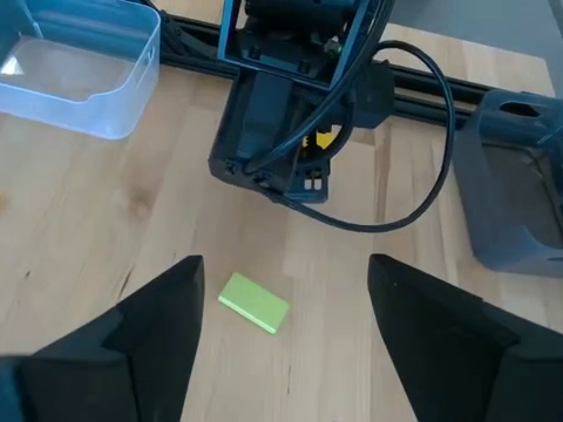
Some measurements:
How far are the pincers' tips from the light green block?
A) 0.131 m B) 0.252 m

B)

